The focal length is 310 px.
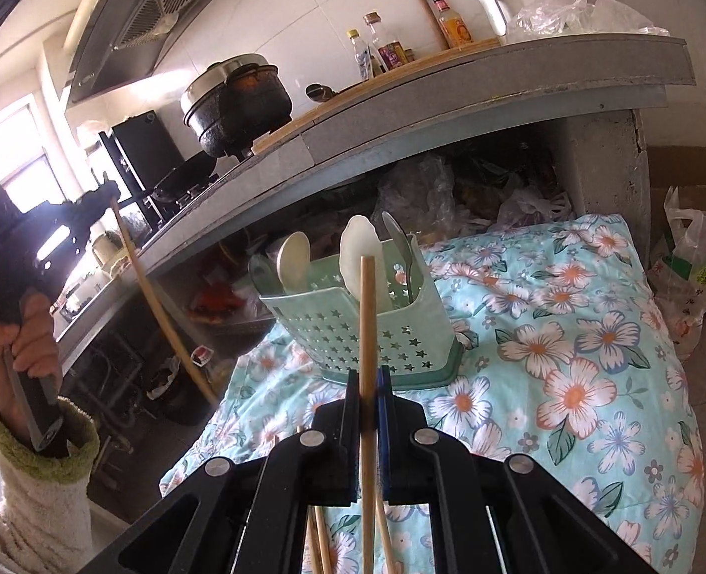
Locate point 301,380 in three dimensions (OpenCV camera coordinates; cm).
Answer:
(-7.1, 12.6, 39.9)

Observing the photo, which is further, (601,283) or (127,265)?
(127,265)

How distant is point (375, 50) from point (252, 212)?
532 mm

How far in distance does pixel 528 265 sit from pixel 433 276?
0.486 ft

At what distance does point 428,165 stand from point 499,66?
1.150ft

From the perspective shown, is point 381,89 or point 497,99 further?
point 381,89

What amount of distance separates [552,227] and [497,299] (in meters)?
0.213

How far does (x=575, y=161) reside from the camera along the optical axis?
13.26 inches

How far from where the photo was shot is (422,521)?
0.622 ft

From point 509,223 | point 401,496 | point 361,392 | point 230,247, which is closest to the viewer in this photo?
point 401,496

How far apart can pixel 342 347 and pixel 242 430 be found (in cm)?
20.9

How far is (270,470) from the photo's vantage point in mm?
63

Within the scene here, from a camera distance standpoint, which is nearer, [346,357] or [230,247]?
[346,357]

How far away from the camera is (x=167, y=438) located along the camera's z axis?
1.261 metres

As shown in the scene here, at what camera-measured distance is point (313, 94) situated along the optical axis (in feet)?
1.162

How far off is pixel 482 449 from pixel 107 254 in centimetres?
187.3

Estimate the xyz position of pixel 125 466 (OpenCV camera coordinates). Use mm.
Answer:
(-1280, 963, 1126)

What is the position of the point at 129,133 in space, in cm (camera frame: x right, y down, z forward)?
(-103.7, -72.7, 100.8)

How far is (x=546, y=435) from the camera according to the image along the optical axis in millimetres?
186

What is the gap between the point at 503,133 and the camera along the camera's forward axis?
599 mm

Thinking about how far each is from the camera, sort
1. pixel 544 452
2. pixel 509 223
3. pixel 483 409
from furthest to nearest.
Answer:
pixel 509 223 → pixel 483 409 → pixel 544 452

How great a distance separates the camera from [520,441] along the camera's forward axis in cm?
19.3

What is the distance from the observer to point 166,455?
1151mm
